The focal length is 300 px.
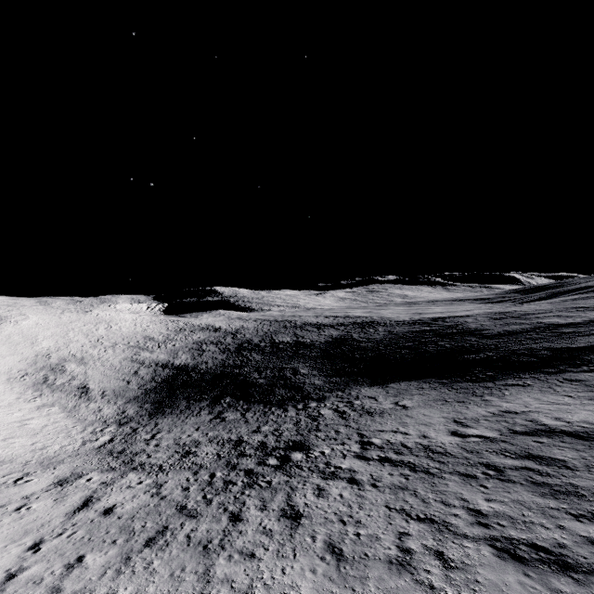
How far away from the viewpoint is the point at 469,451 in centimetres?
1290

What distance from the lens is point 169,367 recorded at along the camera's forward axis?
55500 mm

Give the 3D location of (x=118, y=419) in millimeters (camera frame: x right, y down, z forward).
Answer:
(-21882, 15062, 36375)

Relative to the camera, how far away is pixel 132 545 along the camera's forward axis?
978cm

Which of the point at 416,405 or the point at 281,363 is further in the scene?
the point at 281,363

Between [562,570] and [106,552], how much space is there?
12336 millimetres

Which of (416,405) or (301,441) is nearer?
(301,441)

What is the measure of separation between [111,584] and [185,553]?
6.08 ft

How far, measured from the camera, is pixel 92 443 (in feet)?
93.2

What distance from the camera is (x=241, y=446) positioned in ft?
67.7

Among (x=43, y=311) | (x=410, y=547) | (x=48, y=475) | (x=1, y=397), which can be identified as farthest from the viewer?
(x=43, y=311)

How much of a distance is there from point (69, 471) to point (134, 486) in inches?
326

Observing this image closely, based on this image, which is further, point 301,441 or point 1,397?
point 1,397

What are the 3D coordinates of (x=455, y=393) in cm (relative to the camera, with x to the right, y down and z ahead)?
(1234, 749, 2316)

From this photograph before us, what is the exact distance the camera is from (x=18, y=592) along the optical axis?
7980mm

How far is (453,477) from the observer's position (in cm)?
1090

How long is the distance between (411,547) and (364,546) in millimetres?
1205

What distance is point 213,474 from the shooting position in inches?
628

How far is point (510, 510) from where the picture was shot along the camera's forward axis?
8.40m

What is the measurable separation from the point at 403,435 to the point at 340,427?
5240mm

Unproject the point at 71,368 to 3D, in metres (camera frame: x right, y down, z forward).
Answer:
(-39.26, 12.33, 51.59)

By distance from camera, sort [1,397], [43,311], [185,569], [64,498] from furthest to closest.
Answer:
[43,311] > [1,397] > [64,498] > [185,569]

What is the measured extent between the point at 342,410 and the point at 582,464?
16560mm
